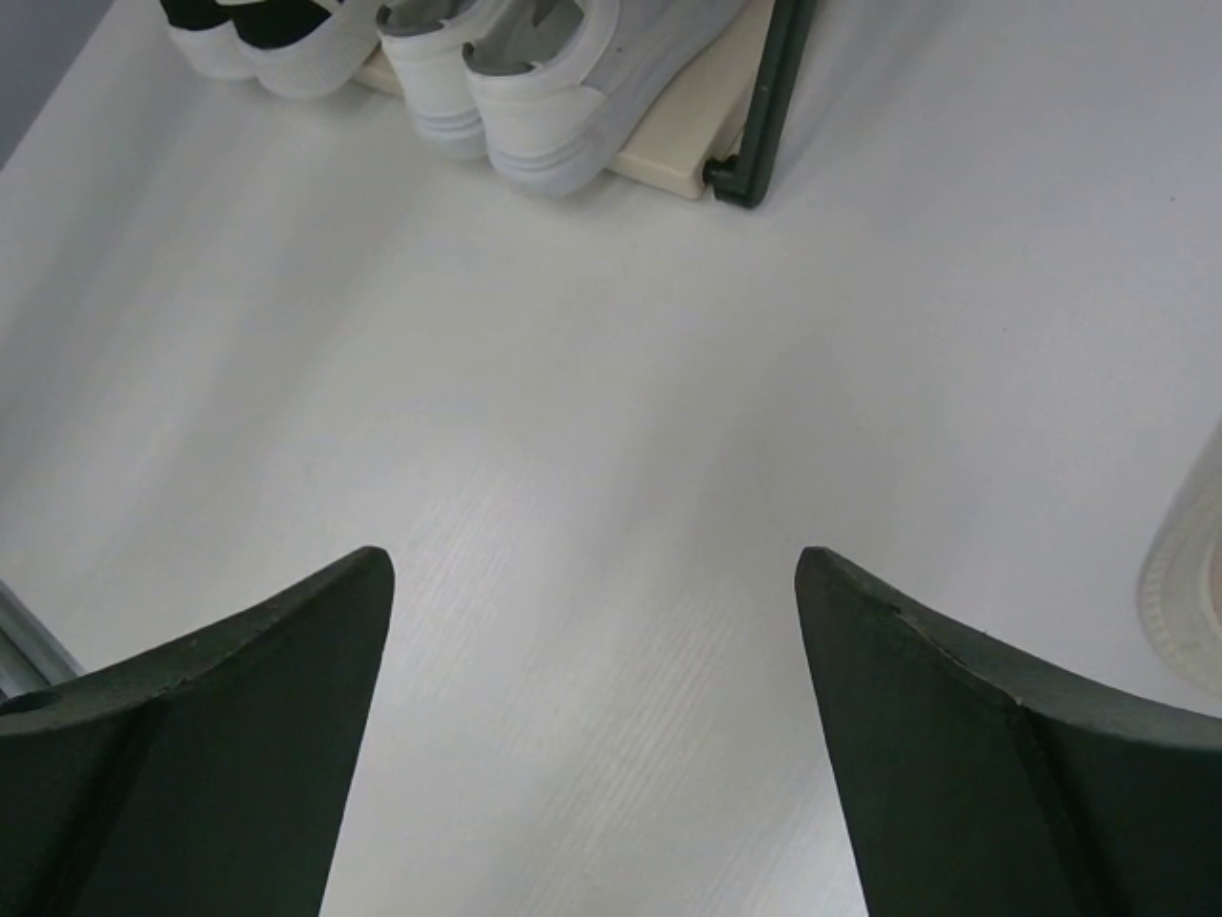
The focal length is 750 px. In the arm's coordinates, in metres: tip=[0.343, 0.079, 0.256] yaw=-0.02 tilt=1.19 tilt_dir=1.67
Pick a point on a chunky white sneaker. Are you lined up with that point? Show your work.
Chunky white sneaker: pixel (1180, 581)
Going straight down, the gripper lands at: (736, 644)
Error right in the image ≈ 0.181 m
Error up in the image ≈ 0.019 m
Image right, in the arm's axes = (cos(yaw), sin(yaw)) = (cos(-0.02), sin(-0.02)) = (1.000, -0.020)
Image up, in the arm's axes = (-sin(yaw), cos(yaw)) = (0.020, 1.000)
Move = error right × image right + error up × image up = 0.181 × (1.000, -0.020) + 0.019 × (0.020, 1.000) = (0.181, 0.015) m
Goal = tip + move = (0.343, 0.079) + (0.181, 0.015) = (0.524, 0.094) m
Distance to move = √(0.181² + 0.015²) = 0.182 m
Lined up (within 0.02 m)? 0.182 ≥ 0.02, so no
